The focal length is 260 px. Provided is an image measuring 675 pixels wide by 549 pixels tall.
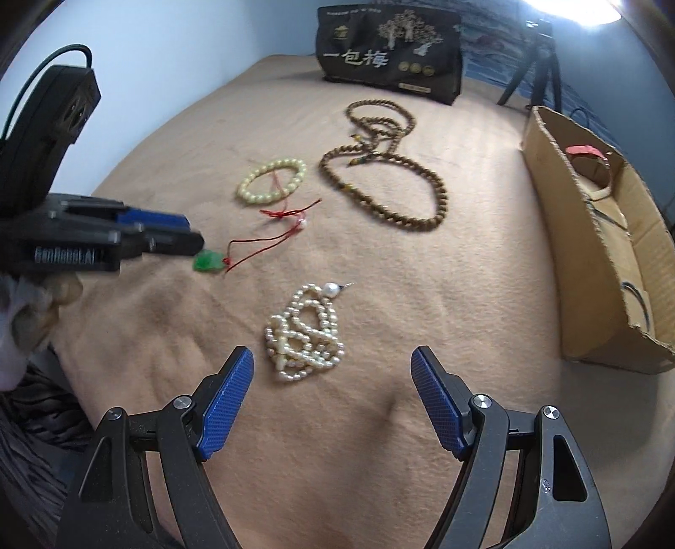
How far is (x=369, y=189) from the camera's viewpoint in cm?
19.4

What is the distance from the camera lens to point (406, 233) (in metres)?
0.170

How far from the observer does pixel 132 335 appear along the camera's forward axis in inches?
6.16

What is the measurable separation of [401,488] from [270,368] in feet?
0.323

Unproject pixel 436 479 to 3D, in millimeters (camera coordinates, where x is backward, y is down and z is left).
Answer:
(-97, 102, -54)

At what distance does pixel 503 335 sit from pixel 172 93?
62.8cm

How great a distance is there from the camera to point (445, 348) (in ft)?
0.430

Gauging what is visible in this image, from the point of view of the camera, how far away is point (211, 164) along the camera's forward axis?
24.8 centimetres

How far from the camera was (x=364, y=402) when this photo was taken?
12.3 cm

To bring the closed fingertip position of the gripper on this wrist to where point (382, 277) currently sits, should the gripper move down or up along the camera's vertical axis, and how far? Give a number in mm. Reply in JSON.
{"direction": "up", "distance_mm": 39}

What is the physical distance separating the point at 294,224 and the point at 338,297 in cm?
6.8

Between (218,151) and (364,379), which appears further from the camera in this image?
(218,151)

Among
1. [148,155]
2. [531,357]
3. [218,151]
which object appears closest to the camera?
[531,357]

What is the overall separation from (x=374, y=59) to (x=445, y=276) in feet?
1.177

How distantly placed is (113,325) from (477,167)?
0.361 meters

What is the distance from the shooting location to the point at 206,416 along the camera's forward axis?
0.065 metres

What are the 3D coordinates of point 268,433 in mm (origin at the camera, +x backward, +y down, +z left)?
(-120, 82, 35)

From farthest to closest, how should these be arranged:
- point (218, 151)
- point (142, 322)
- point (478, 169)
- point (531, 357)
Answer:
point (218, 151)
point (478, 169)
point (142, 322)
point (531, 357)

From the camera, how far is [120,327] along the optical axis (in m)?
0.161

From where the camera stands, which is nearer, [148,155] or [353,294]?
[353,294]

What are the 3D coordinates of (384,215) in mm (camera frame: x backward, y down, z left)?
(-177, -46, -36)

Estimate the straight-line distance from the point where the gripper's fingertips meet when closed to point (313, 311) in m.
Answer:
0.031

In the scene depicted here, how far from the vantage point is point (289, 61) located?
45.2 centimetres

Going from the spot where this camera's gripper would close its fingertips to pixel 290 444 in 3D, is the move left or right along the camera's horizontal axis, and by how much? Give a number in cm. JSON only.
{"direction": "left", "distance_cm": 2.3}

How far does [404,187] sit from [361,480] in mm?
201

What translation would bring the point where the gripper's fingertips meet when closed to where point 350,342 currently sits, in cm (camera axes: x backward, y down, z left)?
(-1.1, -0.3, -0.9)

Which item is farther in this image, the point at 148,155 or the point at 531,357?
the point at 148,155
